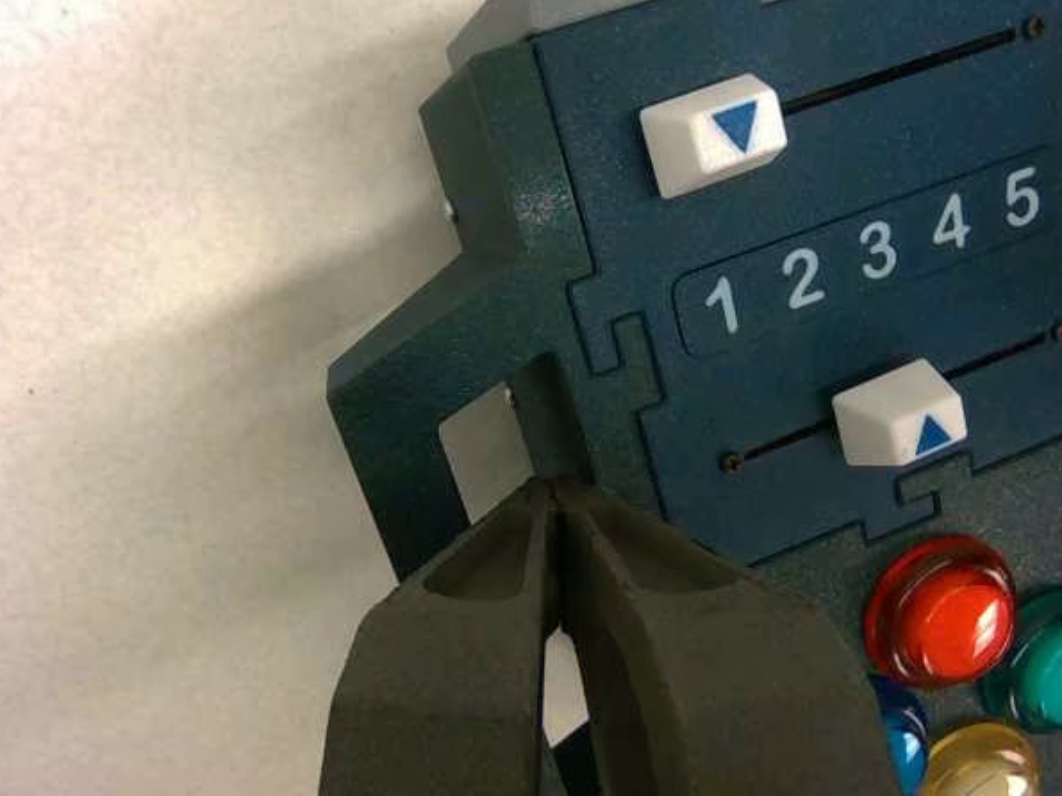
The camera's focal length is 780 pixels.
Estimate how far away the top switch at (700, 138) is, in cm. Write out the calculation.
True span ≈ 1.9 cm
Endpoints: (650, 156), (780, 112)
Span in the image = √((780 - 650)² + (156 - 112)²) = 137 px
Distance = focal length · true span / span in the image = 780 · 1.9 / 137 = 10.8 cm
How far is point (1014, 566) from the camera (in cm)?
16.0
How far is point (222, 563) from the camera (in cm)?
21.4
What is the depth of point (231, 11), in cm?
18.5
